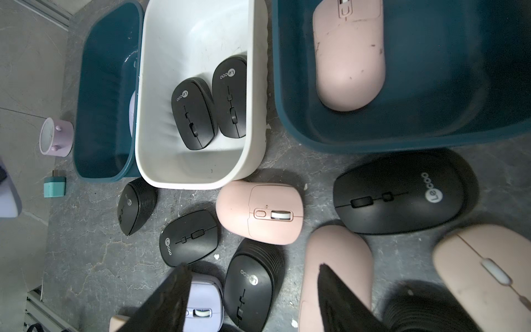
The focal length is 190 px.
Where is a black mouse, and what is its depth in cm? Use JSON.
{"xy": [255, 271], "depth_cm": 18.8}
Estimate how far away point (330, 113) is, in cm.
19.3
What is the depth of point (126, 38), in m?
0.326
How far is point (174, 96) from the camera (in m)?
0.252
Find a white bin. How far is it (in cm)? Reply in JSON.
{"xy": [196, 32], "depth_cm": 28.0}
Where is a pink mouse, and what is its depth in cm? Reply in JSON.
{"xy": [259, 210], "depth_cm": 18.6}
